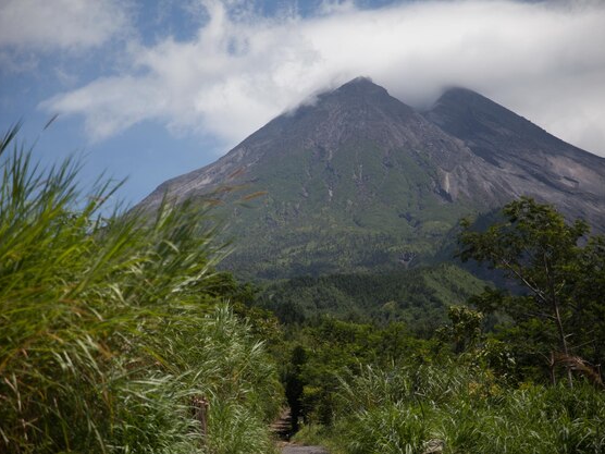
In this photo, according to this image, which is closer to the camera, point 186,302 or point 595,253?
point 186,302

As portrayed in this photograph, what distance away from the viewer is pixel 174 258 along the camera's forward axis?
372 cm

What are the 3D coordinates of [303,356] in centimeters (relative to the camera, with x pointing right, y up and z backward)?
(3, -946, -3669)

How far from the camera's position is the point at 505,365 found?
15.3 meters

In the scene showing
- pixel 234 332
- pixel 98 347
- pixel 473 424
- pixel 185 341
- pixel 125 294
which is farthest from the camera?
pixel 234 332

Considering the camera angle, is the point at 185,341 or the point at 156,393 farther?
the point at 185,341

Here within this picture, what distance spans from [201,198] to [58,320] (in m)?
1.55

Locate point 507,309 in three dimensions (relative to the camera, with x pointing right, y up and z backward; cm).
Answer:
(736, -297, -1815)

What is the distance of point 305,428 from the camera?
27.9m

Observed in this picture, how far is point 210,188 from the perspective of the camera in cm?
448

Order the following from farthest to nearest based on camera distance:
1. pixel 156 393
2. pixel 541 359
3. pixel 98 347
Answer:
pixel 541 359 > pixel 156 393 > pixel 98 347

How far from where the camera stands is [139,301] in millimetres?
3388

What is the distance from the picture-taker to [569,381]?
9.35 metres

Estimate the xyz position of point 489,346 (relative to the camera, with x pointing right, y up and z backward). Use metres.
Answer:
(5.65, -3.63, -15.29)

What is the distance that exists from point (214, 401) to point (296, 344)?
36458 millimetres

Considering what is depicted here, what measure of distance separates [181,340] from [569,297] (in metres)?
16.2

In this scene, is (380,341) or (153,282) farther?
(380,341)

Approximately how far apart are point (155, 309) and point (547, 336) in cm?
1664

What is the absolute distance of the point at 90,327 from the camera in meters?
2.89

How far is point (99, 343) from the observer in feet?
10.3

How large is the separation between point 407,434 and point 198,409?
123 inches

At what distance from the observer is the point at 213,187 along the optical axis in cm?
410

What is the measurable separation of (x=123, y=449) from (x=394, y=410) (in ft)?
17.0
